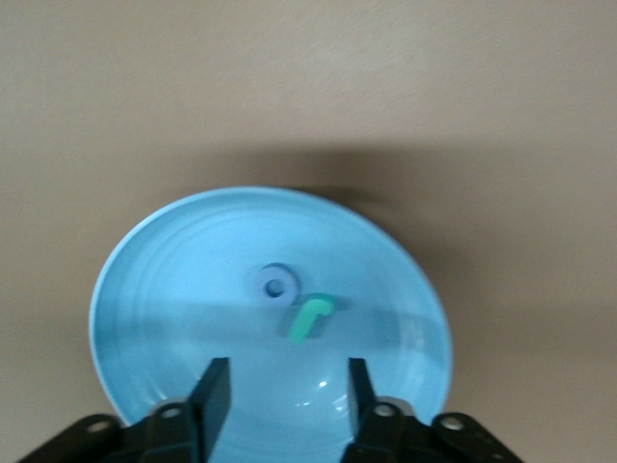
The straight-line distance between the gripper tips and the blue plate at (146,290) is 99 mm.
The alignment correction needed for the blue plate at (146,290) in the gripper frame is 83 mm to the left and 27 mm up.
